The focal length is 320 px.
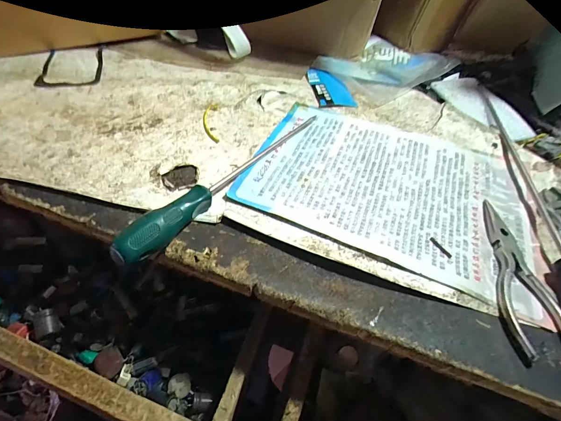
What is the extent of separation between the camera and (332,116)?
0.42 m

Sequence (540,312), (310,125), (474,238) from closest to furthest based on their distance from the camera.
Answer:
1. (540,312)
2. (474,238)
3. (310,125)

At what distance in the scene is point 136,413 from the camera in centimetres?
23.8

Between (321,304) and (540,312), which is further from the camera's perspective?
(540,312)

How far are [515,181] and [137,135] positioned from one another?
42.0 cm

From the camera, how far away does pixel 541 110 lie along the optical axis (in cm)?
45.0

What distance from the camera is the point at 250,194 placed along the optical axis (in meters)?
0.30

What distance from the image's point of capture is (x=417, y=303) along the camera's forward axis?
0.854 feet

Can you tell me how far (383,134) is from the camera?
0.40 metres

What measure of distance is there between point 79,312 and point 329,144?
329 mm

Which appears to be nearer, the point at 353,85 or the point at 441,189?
the point at 441,189

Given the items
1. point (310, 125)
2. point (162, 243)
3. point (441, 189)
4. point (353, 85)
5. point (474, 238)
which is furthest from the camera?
point (353, 85)

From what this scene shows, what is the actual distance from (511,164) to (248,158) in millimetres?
298

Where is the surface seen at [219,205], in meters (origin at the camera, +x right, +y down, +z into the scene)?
(-0.059, -0.005, 0.294)

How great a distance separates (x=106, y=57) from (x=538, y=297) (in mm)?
581

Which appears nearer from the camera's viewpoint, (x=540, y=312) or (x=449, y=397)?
(x=540, y=312)

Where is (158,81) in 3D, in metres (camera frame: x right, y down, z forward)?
(-0.169, -0.177, 0.420)

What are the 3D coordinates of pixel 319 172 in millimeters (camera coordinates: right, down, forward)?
(40, -41, 343)

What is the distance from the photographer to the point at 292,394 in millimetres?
283

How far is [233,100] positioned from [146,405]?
1.166 feet

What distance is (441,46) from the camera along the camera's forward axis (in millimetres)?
543

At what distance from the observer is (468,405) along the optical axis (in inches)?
13.63

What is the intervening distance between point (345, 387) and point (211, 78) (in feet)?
1.40
